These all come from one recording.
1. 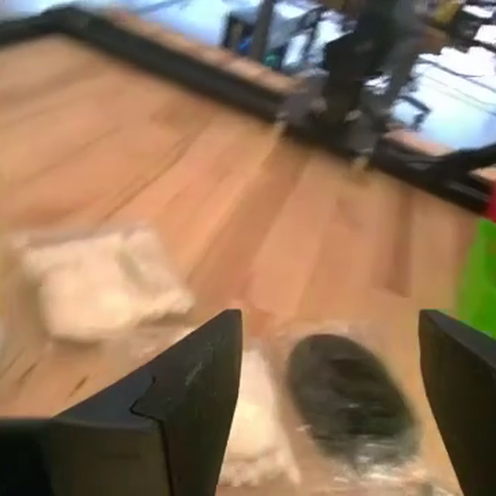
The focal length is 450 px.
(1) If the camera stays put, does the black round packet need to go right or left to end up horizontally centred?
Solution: Left.
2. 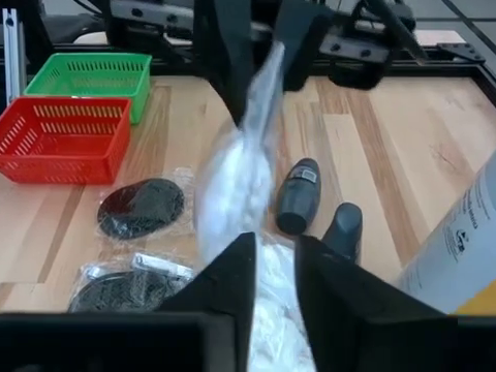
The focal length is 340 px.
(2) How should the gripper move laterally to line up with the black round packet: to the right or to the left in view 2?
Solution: Left.
